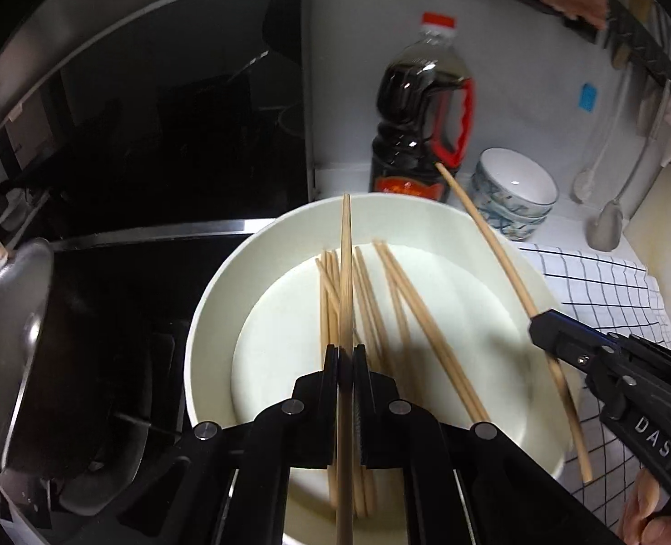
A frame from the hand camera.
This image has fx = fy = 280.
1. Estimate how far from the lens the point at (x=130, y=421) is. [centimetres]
13.9
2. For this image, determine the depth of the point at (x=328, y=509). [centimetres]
13.7
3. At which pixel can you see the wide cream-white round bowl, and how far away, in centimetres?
(x=218, y=297), 19.0 cm
